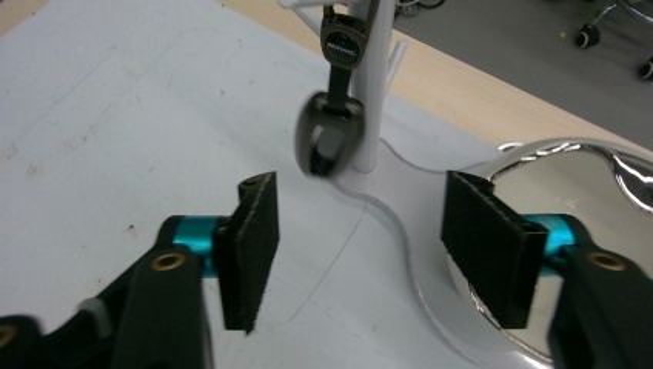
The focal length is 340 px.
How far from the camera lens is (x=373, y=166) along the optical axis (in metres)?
0.28

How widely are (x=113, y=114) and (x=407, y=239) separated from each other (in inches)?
12.29

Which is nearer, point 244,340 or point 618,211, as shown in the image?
point 618,211

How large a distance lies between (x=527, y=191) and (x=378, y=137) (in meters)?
0.11

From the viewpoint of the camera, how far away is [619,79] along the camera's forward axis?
39.71 inches

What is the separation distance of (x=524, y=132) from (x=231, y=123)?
27.4cm

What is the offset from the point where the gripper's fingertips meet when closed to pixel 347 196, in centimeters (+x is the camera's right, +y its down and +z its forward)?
(1.0, 0.1, 18.0)

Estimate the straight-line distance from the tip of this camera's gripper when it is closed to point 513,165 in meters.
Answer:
0.12

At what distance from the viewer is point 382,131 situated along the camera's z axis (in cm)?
30.2

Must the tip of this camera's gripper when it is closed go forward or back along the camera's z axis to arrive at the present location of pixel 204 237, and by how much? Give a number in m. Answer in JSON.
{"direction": "back", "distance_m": 0.034}

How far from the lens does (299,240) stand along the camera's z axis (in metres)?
0.28

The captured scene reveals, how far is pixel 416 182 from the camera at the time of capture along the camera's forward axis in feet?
0.92

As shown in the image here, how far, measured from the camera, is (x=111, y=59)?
365 millimetres

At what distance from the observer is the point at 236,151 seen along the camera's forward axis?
1.023 ft

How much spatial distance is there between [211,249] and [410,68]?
0.31m

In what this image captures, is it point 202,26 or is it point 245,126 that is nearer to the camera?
point 245,126

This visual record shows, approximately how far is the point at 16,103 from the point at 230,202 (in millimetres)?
271

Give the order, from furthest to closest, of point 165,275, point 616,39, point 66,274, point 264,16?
point 616,39, point 264,16, point 66,274, point 165,275

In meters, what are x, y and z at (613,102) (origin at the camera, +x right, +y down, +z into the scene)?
(0.856, -0.247, 0.984)

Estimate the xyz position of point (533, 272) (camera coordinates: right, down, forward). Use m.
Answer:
(0.046, 0.019, 0.074)

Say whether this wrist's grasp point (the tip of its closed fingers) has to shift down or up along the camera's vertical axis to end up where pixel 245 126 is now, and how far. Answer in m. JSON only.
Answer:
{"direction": "up", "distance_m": 0.064}

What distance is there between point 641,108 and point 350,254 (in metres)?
1.18

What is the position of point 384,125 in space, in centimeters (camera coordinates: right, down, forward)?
(5.4, -5.5, 30.6)

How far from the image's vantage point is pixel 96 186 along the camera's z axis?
31.0 cm

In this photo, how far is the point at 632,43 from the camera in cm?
104.7

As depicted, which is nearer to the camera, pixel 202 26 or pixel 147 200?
pixel 147 200

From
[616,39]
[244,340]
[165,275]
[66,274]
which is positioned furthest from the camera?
[616,39]
